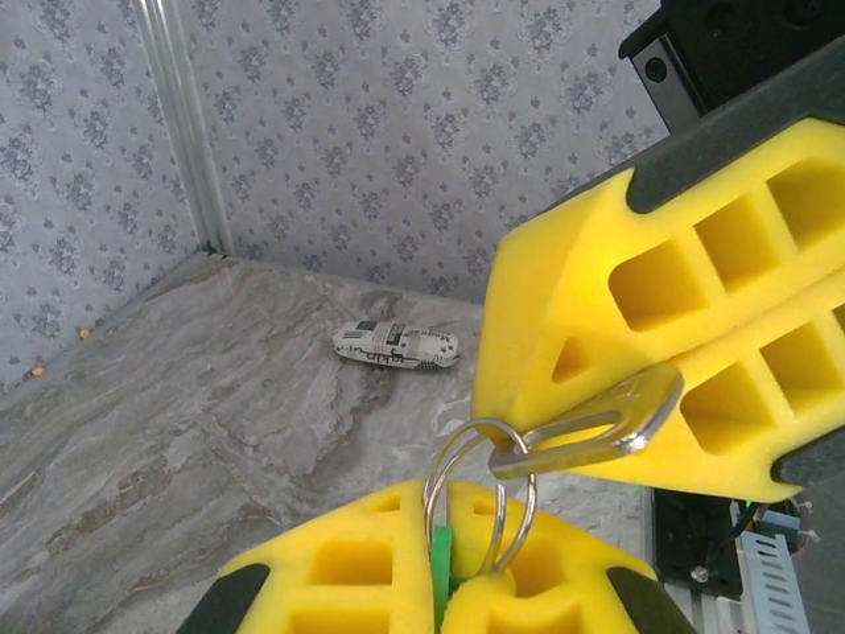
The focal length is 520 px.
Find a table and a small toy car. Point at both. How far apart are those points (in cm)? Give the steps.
Table: at (198, 436), depth ~ 56.2 cm
Small toy car: at (396, 346), depth ~ 63.2 cm
Difference across the image ~ 23.2 cm
Depth difference = 63.2 - 56.2 = 7.0 cm
Total distance = sqrt(difference across the image**2 + depth difference**2) = sqrt(23.2**2 + 7.0**2) = 24.2 cm
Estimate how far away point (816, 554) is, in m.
0.467
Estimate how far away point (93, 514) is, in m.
0.486
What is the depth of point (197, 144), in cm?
82.8
